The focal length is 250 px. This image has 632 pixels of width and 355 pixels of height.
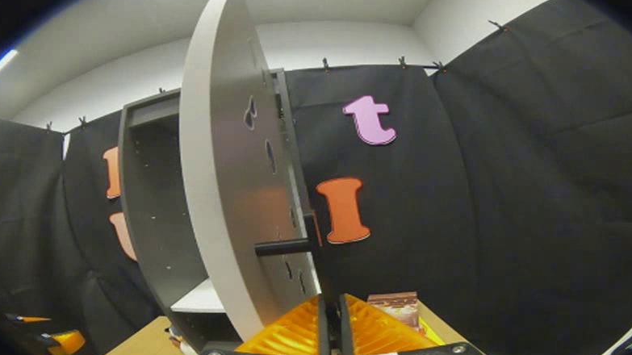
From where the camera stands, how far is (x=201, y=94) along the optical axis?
0.112m

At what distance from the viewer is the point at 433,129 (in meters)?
0.913

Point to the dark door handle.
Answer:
[311, 231]

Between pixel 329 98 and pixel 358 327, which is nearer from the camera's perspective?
pixel 358 327

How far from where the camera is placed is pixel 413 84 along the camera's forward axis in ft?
3.104

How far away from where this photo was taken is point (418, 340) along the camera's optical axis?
0.075m

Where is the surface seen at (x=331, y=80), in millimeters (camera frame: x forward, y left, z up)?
(961, -60, 477)

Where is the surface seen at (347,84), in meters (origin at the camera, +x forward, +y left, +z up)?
(0.955, -0.126, 0.454)

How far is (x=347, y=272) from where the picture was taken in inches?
34.08

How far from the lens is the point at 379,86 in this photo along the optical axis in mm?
952

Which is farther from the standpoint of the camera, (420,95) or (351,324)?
(420,95)

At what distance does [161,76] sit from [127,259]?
963mm

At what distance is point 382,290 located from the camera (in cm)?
86.2

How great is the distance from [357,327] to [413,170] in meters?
0.890

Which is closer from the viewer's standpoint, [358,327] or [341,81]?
[358,327]

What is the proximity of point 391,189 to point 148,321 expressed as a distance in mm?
1288

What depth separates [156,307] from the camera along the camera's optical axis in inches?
29.72

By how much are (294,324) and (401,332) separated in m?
0.052
